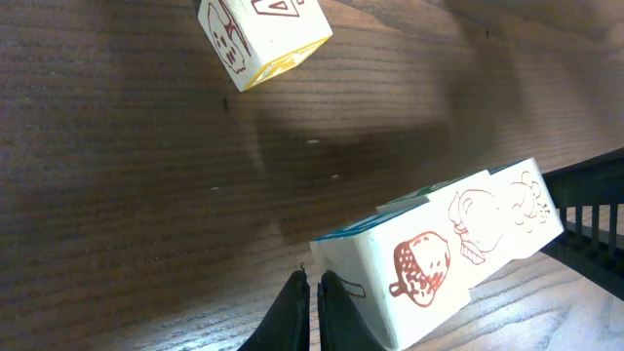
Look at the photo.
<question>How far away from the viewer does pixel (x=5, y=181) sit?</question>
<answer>8.9 cm</answer>
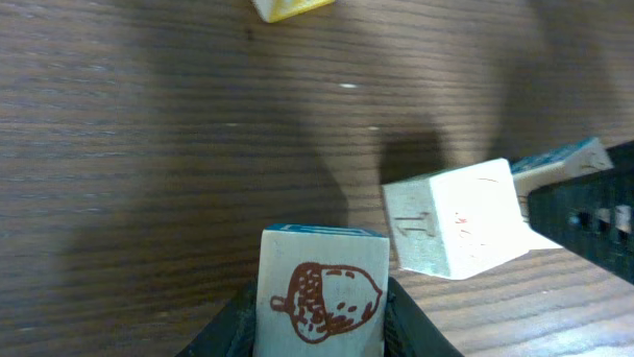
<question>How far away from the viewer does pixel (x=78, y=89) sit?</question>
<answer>9.4 cm</answer>
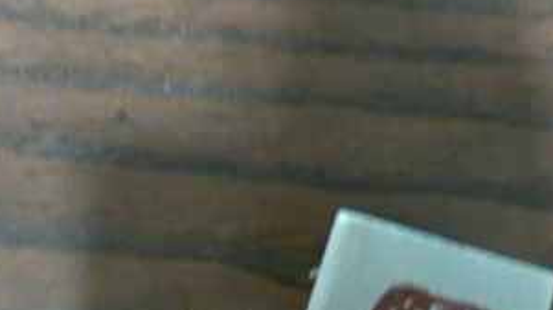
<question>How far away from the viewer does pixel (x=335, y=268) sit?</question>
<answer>7.9 cm</answer>
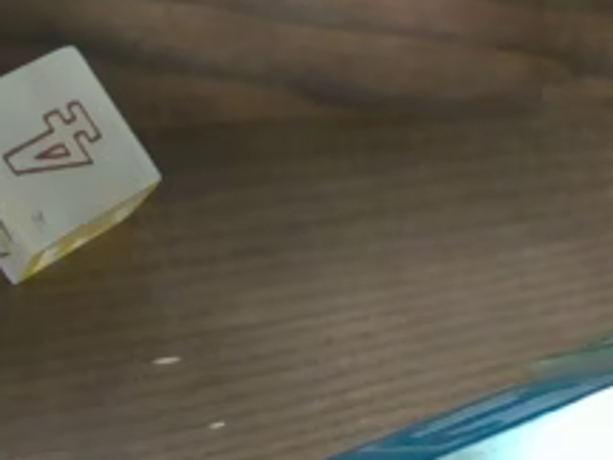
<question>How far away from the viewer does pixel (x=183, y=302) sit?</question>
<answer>20.4 cm</answer>
